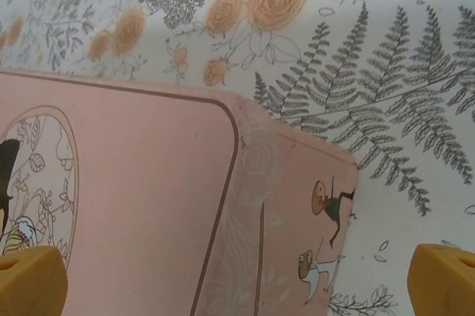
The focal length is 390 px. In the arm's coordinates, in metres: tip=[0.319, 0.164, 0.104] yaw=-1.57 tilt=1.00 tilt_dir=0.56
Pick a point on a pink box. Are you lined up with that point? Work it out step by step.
Pink box: pixel (191, 211)
Spot straight below the gripper: (374, 263)
Gap right in the image ≈ -0.019 m
Gap up in the image ≈ 0.015 m
Image right, in the arm's axes = (cos(yaw), sin(yaw)) = (cos(-1.57), sin(-1.57)) = (0.001, -1.000)
Image up, in the arm's axes = (-sin(yaw), cos(yaw)) = (1.000, 0.001)
Move = gap right × image right + gap up × image up = -0.019 × (0.001, -1.000) + 0.015 × (1.000, 0.001) = (0.015, 0.019) m
New position = tip + move = (0.319, 0.164) + (0.015, 0.019) = (0.334, 0.183) m
Distance to move = √(0.015² + 0.019²) = 0.024 m
Lined up (within 0.02 m)? 0.024 ≥ 0.02, so no
